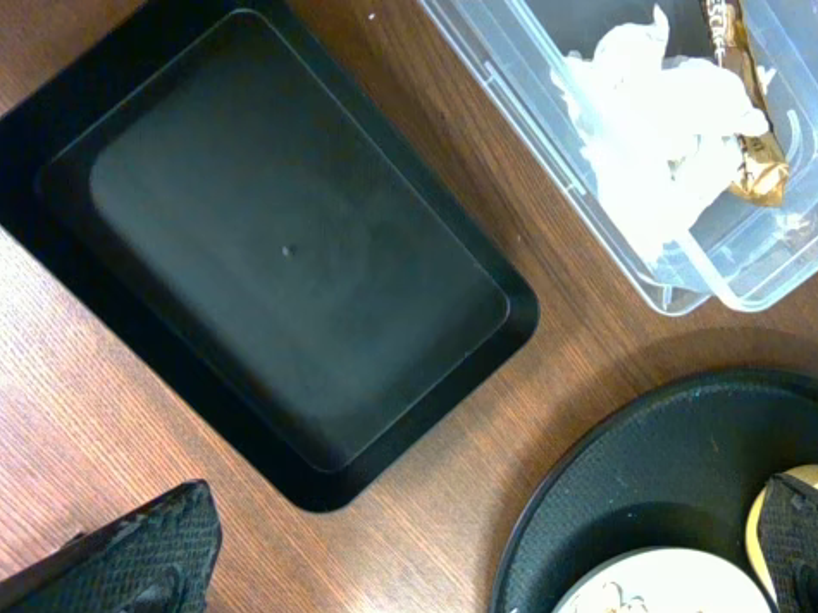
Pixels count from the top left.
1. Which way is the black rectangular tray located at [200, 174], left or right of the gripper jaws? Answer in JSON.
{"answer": "left"}
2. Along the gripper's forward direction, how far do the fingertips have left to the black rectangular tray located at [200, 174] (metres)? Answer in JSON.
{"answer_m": 0.264}
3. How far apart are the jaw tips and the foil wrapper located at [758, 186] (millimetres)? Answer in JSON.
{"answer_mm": 343}
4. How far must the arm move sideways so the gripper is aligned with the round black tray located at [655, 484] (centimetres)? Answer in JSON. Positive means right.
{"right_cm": 11.5}
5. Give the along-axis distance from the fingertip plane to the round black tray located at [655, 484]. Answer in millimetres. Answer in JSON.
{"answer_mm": 232}
